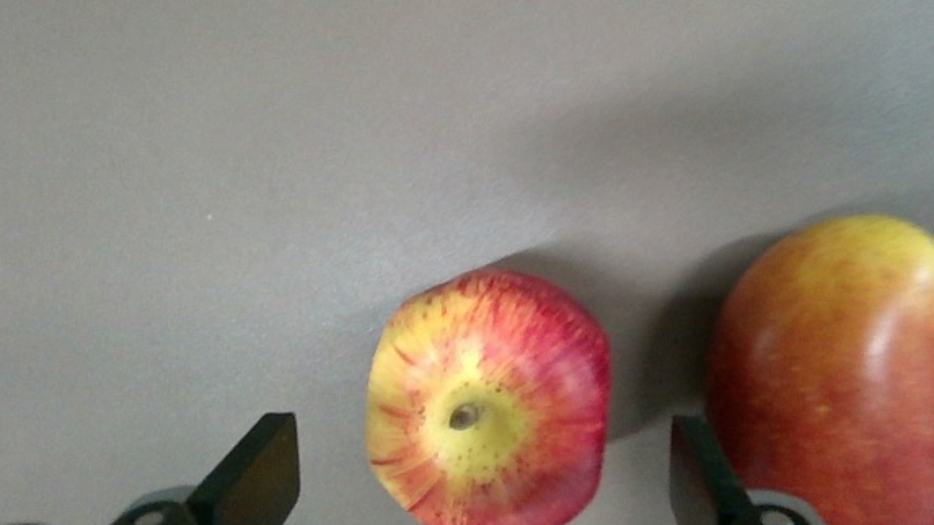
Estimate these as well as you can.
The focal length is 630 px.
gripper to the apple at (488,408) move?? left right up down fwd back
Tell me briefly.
Estimate: 0.2cm to the right, 1.5cm up and 0.8cm back.

